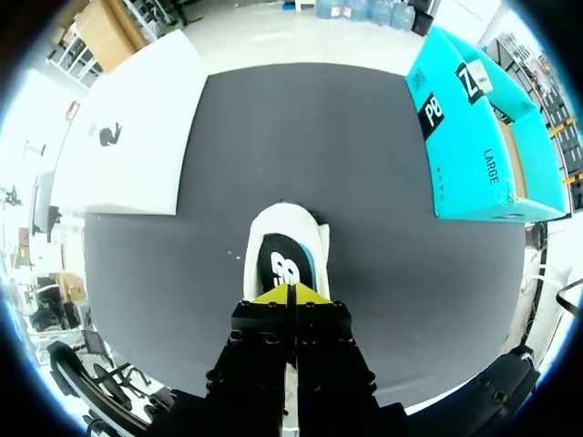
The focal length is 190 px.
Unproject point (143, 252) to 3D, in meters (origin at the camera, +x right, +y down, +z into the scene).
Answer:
(-0.268, 0.070, 0.268)

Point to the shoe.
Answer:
[282,219]

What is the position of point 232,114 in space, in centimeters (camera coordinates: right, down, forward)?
(-10.0, -16.9, 28.5)

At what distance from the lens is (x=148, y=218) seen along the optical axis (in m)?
0.28

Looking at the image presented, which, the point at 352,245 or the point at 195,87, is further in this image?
the point at 195,87

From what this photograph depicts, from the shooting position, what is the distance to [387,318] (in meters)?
0.22

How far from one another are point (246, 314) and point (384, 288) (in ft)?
0.73

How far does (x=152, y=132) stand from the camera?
0.625 feet

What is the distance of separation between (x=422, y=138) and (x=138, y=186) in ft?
1.39

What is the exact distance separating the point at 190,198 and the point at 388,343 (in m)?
0.38

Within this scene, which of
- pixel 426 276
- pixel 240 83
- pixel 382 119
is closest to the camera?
pixel 426 276

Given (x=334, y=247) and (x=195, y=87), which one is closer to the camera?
(x=334, y=247)

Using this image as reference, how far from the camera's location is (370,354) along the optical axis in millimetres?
218

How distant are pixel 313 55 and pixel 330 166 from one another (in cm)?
24.0

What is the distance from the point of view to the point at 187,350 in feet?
0.79

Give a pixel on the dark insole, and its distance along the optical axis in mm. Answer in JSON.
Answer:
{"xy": [284, 261], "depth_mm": 175}

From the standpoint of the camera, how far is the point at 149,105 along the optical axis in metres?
0.17

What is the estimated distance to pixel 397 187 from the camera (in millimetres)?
247

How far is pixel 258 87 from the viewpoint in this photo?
0.29 m
